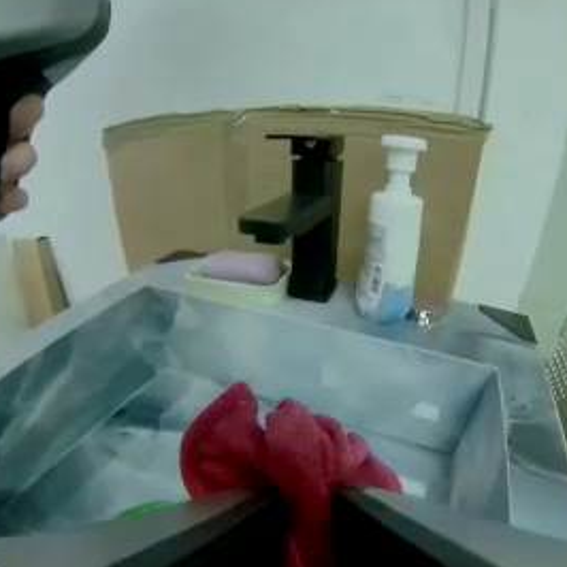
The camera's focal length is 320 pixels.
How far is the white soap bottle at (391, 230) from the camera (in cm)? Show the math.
Physical size ≈ 16.7 cm
Edges: (381, 323), (402, 137)
Size in pixels = √((402 − 381)² + (323 − 137)²) = 187 px
Distance = focal length × physical size / size in pixels = 320 × 16.7 / 187 = 28.6 cm
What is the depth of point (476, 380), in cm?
27.9
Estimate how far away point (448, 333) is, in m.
0.311
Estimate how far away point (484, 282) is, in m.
0.378
